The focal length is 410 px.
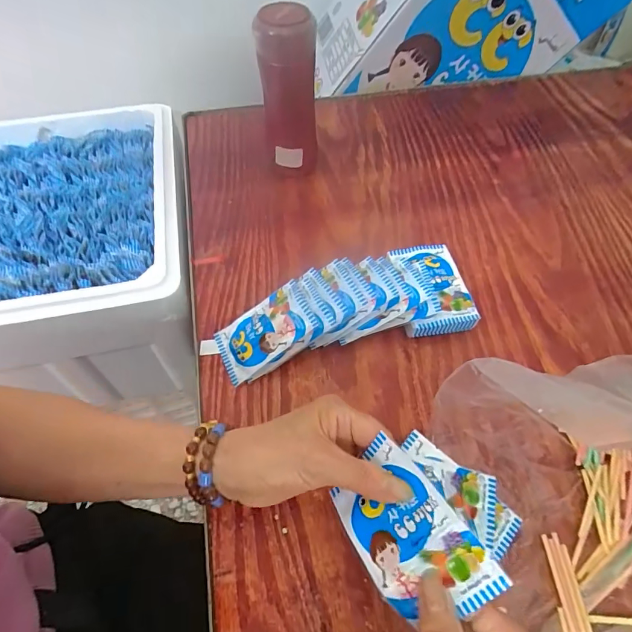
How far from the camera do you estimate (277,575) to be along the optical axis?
0.309 meters

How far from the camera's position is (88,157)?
2.042 ft

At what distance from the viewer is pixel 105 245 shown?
0.504 metres

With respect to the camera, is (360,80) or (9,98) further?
(9,98)

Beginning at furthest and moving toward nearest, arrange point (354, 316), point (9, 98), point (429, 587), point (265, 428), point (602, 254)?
1. point (9, 98)
2. point (602, 254)
3. point (354, 316)
4. point (265, 428)
5. point (429, 587)

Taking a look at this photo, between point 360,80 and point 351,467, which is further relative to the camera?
point 360,80

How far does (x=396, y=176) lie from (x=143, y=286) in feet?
1.203

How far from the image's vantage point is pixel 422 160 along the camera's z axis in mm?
599

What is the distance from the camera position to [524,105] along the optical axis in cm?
67.5

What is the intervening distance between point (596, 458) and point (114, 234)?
1.849ft

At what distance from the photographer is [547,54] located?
696 millimetres

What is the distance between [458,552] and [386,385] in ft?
0.586

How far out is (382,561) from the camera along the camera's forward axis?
0.244 meters

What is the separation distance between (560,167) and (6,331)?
0.732m

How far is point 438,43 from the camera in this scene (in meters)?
0.654

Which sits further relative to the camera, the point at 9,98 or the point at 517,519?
the point at 9,98

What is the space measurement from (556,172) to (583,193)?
0.167 ft

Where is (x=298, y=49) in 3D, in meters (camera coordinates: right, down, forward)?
(-0.018, -0.285, 0.435)

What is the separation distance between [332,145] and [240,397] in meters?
0.414

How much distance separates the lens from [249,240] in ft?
1.630

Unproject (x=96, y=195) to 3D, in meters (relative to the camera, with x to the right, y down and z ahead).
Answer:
(-0.302, -0.167, 0.561)

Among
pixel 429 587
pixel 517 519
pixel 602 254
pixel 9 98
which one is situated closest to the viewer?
pixel 429 587

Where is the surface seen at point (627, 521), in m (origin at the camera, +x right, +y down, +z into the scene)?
(0.245, 0.162, 0.320)
